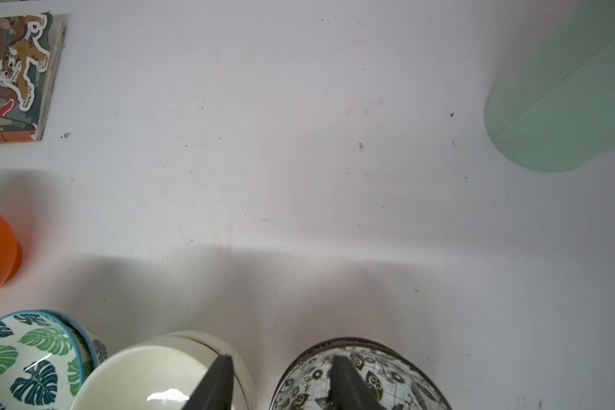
What is the full left/right, up/down, forward/back move of the jaws toward the floral bowl located at (16, 378) (m)? A rough figure will do.
Answer:
0.23 left, 0.12 down, 0.08 forward
Tell me how far into the scene the cream-white bowl located at (135, 392) sits, measured from the camera. Give it in m. A rough figure will do.
Answer:
0.17
My camera shows the cream-white bowl located at (135, 392); should I move up or down in this frame to point straight at it?
Answer:
down
Side of the cream-white bowl located at (135, 392) with respect to the end effector: left or right?
Answer:
left
